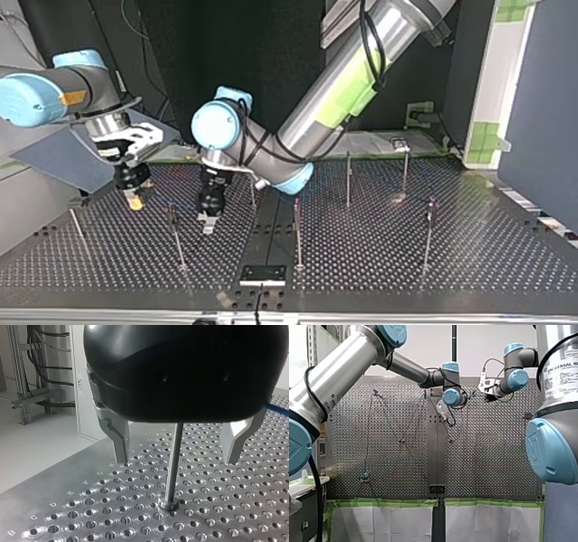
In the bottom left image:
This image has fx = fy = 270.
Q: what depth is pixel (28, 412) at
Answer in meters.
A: About 1.944 meters from the camera.
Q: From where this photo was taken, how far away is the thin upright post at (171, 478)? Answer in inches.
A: 9.2 inches from the camera.
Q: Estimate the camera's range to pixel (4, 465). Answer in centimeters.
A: It's roughly 151.2 centimeters from the lens.
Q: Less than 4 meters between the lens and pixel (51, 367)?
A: Yes.
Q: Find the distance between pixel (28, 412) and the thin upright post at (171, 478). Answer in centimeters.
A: Around 190.7 centimeters.
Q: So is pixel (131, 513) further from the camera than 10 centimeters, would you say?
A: Yes.
